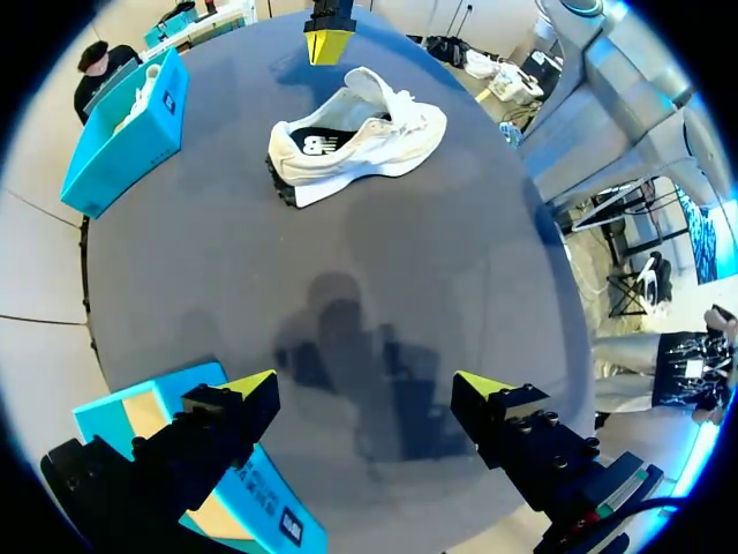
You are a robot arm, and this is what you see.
Prompt: Which is farther out, the spot at <328, 134> or the spot at <504, 353>?
[A] the spot at <504, 353>
[B] the spot at <328, 134>
Response: [A] the spot at <504, 353>

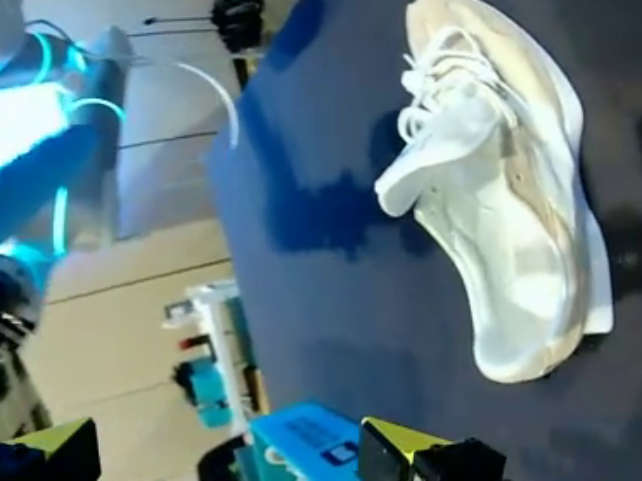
Prompt: Which is farther out, the spot at <414, 21> or the spot at <360, 246>?
[A] the spot at <360, 246>
[B] the spot at <414, 21>
Response: [A] the spot at <360, 246>

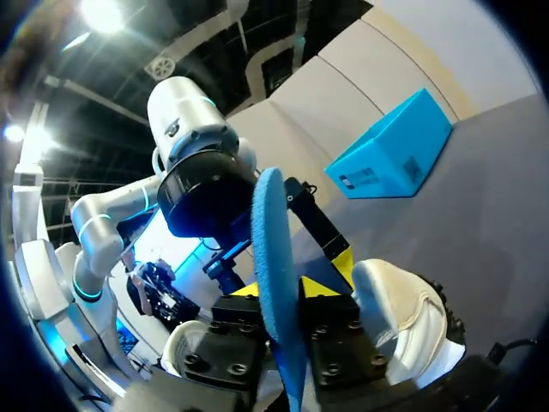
Prompt: Which is farther out, the spot at <343, 330> or the spot at <196, 267>?
[A] the spot at <343, 330>
[B] the spot at <196, 267>
Response: [B] the spot at <196, 267>

